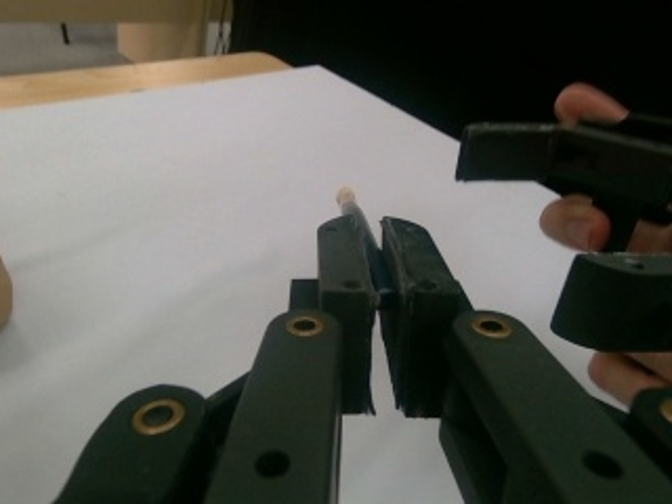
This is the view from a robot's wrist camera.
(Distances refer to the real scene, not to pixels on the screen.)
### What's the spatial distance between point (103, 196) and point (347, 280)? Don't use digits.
eleven inches

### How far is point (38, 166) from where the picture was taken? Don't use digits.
twelve inches

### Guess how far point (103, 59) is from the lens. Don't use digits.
eighty inches

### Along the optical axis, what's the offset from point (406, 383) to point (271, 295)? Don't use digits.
seven inches

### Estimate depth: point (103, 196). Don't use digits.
twelve inches

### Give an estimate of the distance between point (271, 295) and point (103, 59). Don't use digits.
eighty-seven inches

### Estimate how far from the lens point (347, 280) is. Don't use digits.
three inches

